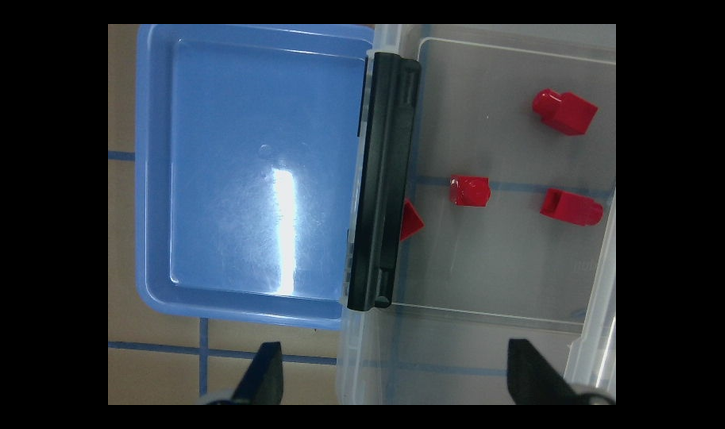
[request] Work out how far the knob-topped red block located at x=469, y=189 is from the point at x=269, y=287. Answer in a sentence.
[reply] A straight line from the knob-topped red block located at x=469, y=189 to the point at x=269, y=287 would be 0.260 meters long.
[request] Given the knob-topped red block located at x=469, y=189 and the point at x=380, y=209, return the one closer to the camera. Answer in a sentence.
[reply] Between the knob-topped red block located at x=469, y=189 and the point at x=380, y=209, the lens is nearest to the point at x=380, y=209.
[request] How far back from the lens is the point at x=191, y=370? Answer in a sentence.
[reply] The point at x=191, y=370 lies at roughly 0.467 meters from the camera.
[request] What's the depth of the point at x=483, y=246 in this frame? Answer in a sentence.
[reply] The z-distance from the camera to the point at x=483, y=246 is 0.439 meters.
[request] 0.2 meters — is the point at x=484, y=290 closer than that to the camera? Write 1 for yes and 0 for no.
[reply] 0
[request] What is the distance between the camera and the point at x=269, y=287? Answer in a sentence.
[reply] From the lens, the point at x=269, y=287 is about 0.449 meters away.
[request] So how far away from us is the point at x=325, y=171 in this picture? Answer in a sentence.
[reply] The camera is separated from the point at x=325, y=171 by 0.426 meters.
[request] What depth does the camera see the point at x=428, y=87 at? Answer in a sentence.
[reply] The distance between the lens and the point at x=428, y=87 is 0.410 meters.
